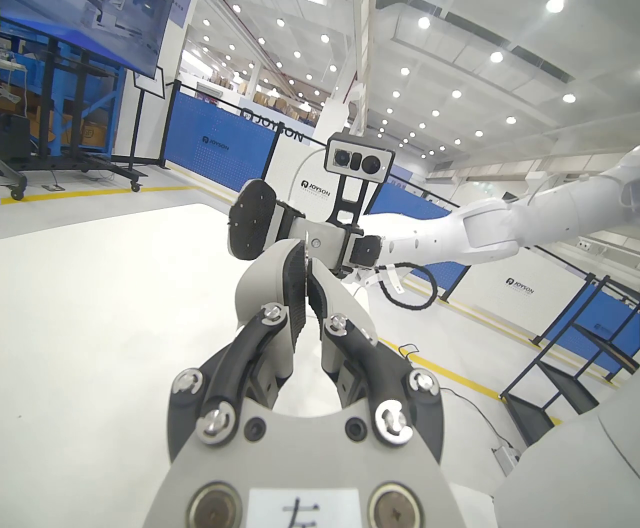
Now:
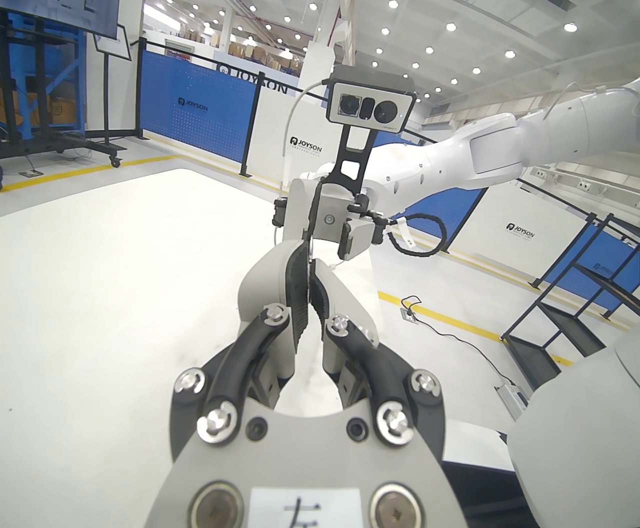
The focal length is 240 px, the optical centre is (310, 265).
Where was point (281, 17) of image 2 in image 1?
[304, 75]
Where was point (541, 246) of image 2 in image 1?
[541, 302]
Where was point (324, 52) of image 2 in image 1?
[339, 108]
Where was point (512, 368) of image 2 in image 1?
[510, 429]
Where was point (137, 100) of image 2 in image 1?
[164, 133]
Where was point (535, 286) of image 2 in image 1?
[535, 343]
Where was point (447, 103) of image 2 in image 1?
[450, 160]
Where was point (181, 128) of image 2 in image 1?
[201, 162]
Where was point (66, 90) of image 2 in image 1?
[100, 117]
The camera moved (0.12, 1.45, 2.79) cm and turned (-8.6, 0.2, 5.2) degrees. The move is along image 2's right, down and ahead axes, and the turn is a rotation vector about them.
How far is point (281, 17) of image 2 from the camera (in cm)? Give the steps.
In image 1: (304, 75)
Lens distortion: too large to triangulate
Depth ≈ 508.8 cm
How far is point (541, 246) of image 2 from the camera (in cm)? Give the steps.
In image 1: (541, 302)
Lens distortion: too large to triangulate
Depth ≈ 312.5 cm
